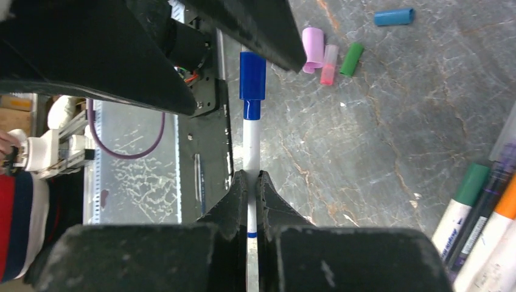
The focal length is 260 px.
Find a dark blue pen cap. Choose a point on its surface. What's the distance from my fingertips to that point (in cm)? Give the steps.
Where the fingertips would meet: at (253, 176), depth ≈ 15.0 cm
Dark blue pen cap: at (253, 64), depth ≈ 12.7 cm
Forward = object depth - fingertip depth = 12.7 - 15.0 = -2.3 cm
Right of the fingertips ≈ 0.0 cm
Down from the fingertips ≈ -5.7 cm
Distance = √(forward² + right² + down²) = √((-2.3)² + 0.0² + (-5.7)²) = 6.1 cm
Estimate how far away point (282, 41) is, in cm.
9.6
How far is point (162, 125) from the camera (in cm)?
46.6
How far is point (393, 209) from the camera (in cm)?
22.7
